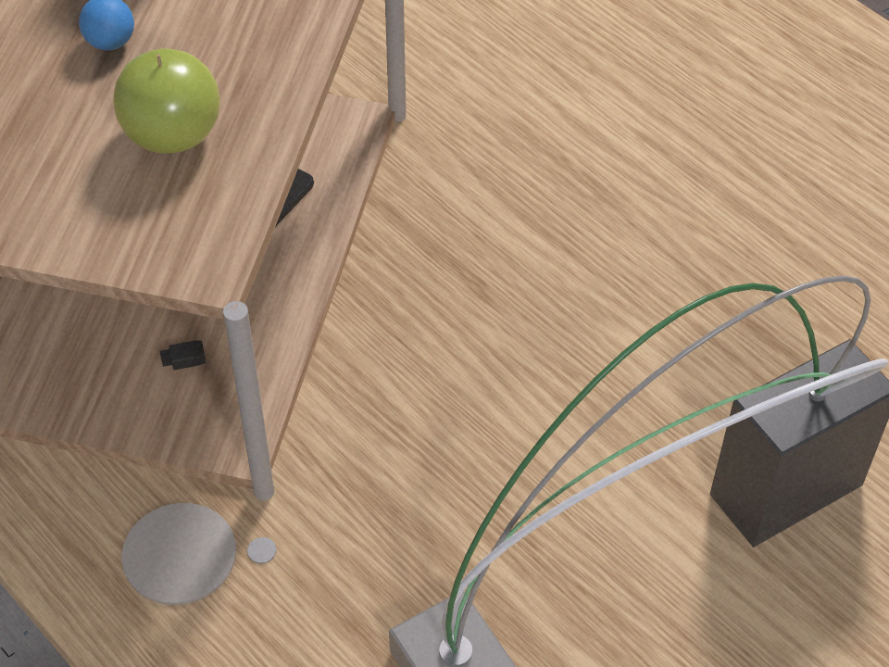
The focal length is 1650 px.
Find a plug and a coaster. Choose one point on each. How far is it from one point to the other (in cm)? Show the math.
Plug: at (183, 355), depth ≈ 140.2 cm
Coaster: at (179, 553), depth ≈ 131.4 cm
Gap across the image ≈ 15.7 cm
Depth gap = 140.2 − 131.4 = 8.8 cm
Distance = √(gap across the image² + depth gap²) = √(15.7² + 8.8²) = 18.0 cm
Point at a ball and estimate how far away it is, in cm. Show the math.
Location: (106, 23)
Opposite edges: (79, 25), (133, 25)
Span in the image = 133 − 79 = 54 px
Real span ≈ 4.2 cm
Distance from the camera = focal length × real span / span in the image = 1650 × 4.2 / 54 = 128.3 cm
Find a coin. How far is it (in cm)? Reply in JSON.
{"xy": [261, 550], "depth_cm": 131.8}
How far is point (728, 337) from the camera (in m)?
1.451
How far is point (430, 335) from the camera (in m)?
1.450
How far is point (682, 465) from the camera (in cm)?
137.1
